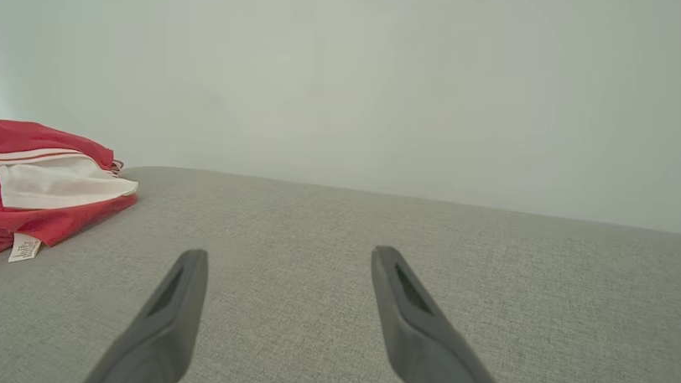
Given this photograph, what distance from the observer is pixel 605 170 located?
489 millimetres

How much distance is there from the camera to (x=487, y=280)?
27.7 centimetres

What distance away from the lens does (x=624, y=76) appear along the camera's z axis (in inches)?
17.93

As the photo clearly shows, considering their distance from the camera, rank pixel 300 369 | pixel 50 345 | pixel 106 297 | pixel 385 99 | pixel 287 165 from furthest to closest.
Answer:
pixel 287 165
pixel 385 99
pixel 106 297
pixel 50 345
pixel 300 369

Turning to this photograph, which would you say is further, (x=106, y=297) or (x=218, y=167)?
(x=218, y=167)

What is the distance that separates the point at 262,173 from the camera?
27.32 inches

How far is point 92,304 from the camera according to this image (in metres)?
0.277

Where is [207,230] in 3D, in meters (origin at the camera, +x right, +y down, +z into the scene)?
(-0.122, 0.036, 0.365)

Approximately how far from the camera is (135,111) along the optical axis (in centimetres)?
77.3

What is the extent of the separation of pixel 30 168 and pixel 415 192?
463 millimetres

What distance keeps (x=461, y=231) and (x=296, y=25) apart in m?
0.388

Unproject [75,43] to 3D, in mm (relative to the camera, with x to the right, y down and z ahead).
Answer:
(-509, -285, 779)

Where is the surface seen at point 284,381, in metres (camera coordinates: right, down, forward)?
(-0.030, 0.103, 0.207)

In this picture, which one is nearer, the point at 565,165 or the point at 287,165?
the point at 565,165

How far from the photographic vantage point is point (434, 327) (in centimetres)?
8.2

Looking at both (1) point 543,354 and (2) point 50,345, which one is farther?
(2) point 50,345

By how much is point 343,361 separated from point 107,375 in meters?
0.171

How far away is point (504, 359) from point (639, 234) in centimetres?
20.2

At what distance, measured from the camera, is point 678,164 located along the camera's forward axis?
457 millimetres

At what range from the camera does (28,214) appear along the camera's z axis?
0.354 metres

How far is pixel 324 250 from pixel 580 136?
343 millimetres

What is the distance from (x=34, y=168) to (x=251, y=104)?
1.105ft

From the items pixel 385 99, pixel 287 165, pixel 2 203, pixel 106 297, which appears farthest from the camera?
pixel 287 165
